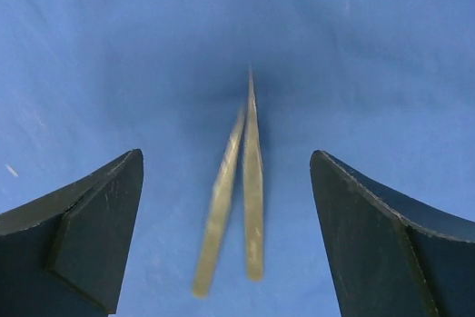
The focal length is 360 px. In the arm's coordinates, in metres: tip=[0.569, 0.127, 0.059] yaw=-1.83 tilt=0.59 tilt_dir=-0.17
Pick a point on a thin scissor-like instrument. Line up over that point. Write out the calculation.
Thin scissor-like instrument: at (247, 119)
Where the gripper would land: (231, 131)
Offset right in the picture ≈ 0.009 m
Offset up in the picture ≈ 0.006 m
Picture right, in the arm's axes = (cos(yaw), sin(yaw)) = (cos(-1.83), sin(-1.83)) = (-0.256, -0.967)
Picture up, in the arm's axes = (-sin(yaw), cos(yaw)) = (0.967, -0.256)
Move = offset right × picture right + offset up × picture up = 0.009 × (-0.256, -0.967) + 0.006 × (0.967, -0.256) = (0.003, -0.010) m
Goal = tip + move = (0.569, 0.127) + (0.003, -0.010) = (0.572, 0.117) m
Distance to move = √(0.003² + (-0.010)²) = 0.010 m
Already lined up (within 0.02 m)? 0.010 < 0.02, so yes
